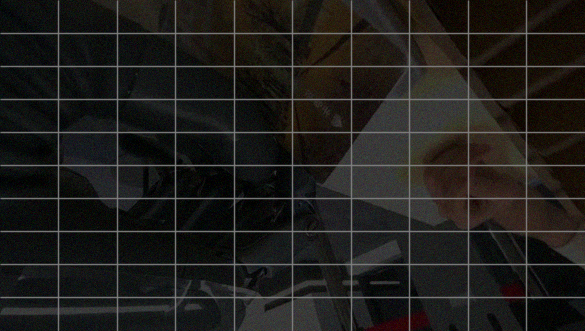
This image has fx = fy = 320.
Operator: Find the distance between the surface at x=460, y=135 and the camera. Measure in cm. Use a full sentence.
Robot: From the lens, the surface at x=460, y=135 is about 31.7 centimetres away.
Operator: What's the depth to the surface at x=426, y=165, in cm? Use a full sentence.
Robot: The distance between the lens and the surface at x=426, y=165 is 34.8 centimetres.
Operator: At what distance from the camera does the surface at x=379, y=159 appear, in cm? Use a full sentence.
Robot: Seen from the camera, the surface at x=379, y=159 lies at a depth of 31.5 centimetres.
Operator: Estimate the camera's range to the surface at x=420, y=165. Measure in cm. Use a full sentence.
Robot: The surface at x=420, y=165 has a depth from the camera of 34.8 centimetres.
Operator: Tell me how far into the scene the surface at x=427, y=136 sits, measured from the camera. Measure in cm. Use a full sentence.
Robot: From the lens, the surface at x=427, y=136 is about 30.3 centimetres away.
